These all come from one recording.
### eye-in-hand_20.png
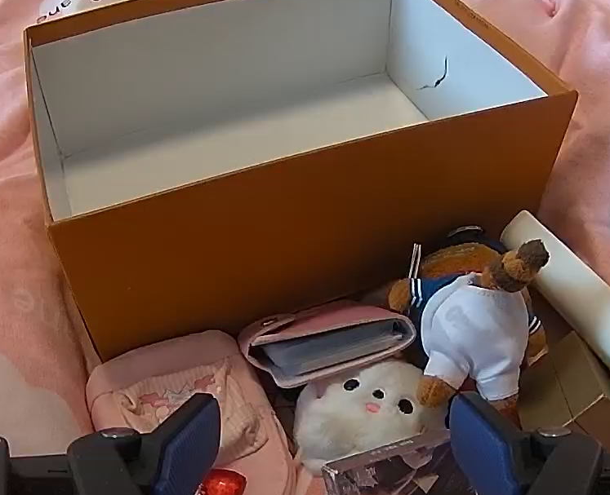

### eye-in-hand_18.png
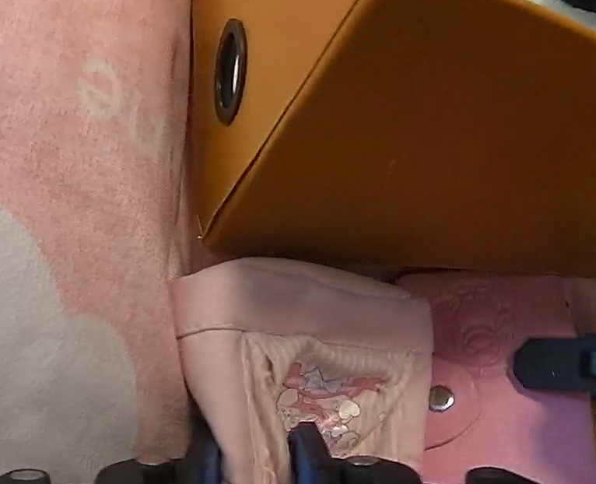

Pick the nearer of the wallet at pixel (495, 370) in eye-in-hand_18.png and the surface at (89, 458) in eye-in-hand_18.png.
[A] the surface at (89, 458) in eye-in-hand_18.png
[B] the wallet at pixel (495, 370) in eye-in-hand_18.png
A

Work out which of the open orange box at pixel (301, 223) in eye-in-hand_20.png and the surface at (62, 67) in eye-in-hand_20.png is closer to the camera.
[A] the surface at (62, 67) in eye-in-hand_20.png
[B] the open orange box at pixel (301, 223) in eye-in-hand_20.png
B

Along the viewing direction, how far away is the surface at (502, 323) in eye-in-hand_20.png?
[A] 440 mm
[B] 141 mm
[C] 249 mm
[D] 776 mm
C

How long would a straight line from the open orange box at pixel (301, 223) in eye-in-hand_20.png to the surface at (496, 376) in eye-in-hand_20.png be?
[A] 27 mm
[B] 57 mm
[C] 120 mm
C

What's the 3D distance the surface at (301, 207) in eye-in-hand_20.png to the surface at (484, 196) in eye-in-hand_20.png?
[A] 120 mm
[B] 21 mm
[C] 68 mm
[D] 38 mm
A

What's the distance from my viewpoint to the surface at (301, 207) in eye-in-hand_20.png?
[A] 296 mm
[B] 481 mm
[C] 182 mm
A

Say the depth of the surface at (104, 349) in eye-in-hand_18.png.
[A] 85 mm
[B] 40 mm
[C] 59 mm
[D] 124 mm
D

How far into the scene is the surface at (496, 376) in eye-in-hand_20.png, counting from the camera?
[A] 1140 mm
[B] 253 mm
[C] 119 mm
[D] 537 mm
B

